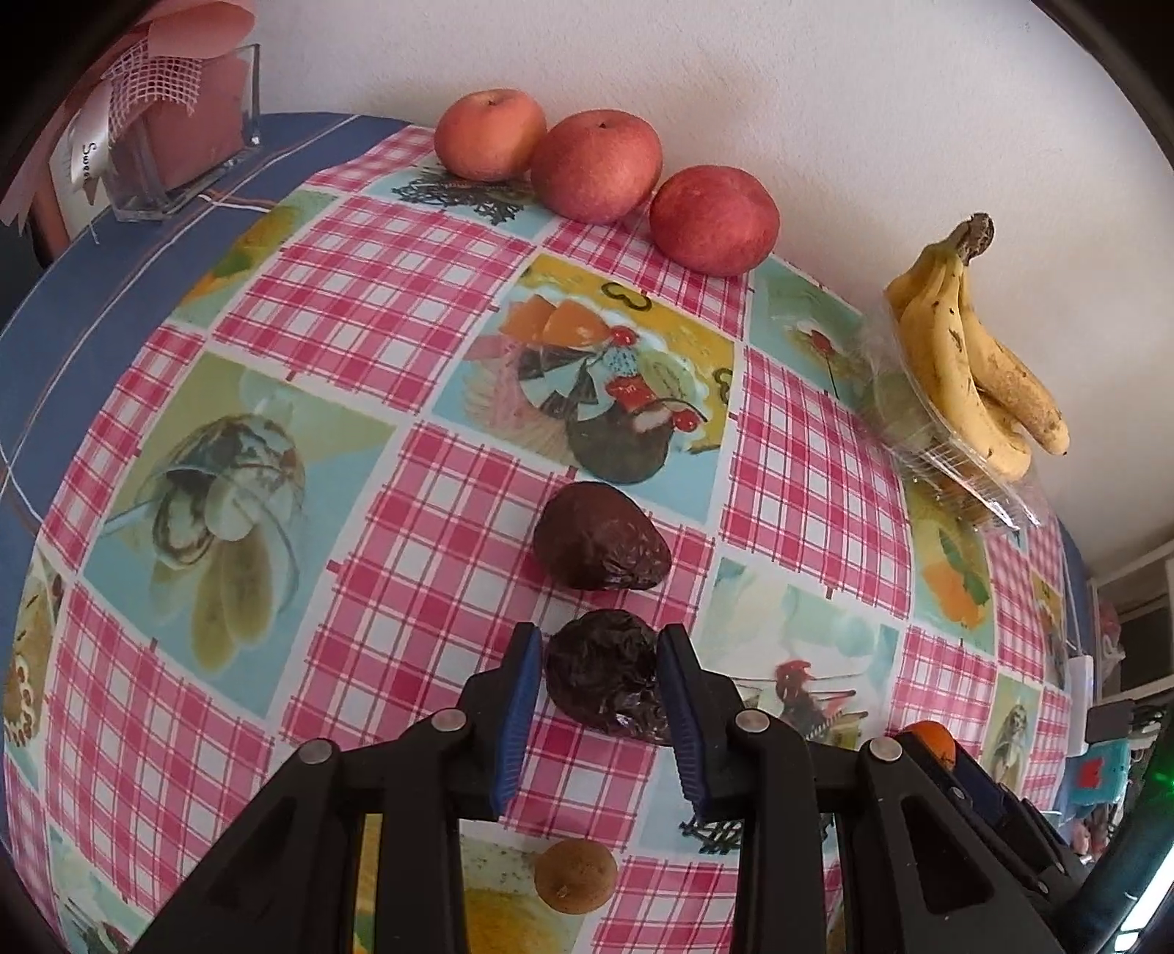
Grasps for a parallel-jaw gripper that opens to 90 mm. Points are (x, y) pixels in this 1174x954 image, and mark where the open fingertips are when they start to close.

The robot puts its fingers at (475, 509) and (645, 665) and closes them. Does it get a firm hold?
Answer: No

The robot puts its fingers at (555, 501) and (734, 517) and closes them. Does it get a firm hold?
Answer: No

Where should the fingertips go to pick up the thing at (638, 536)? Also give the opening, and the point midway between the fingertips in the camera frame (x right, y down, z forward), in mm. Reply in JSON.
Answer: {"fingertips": [[592, 627], [605, 478]], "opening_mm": 53, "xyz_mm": [2, 11, 152]}

